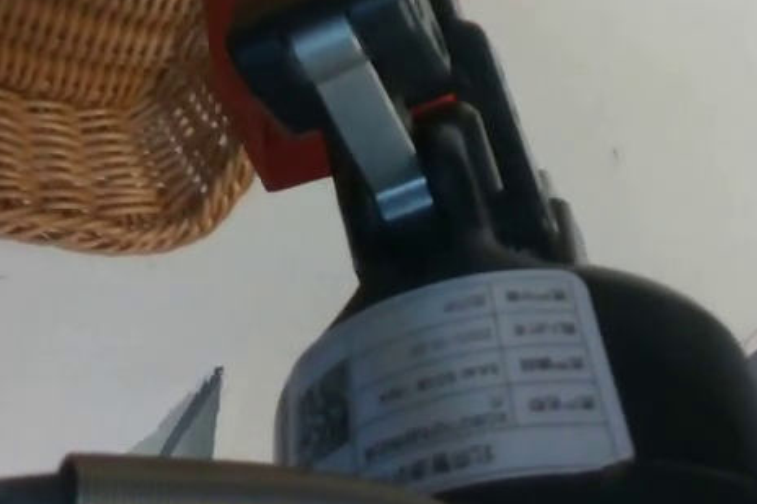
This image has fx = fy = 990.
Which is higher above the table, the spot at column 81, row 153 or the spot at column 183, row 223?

The spot at column 183, row 223.

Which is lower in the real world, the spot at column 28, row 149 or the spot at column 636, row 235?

The spot at column 636, row 235.

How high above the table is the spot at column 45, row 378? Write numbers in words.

Zero centimetres.

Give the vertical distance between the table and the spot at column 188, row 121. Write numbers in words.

Three centimetres.

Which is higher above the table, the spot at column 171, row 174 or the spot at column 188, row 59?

The spot at column 171, row 174.

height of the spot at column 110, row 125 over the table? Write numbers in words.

Two centimetres.

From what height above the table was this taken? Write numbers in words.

Thirty-three centimetres.

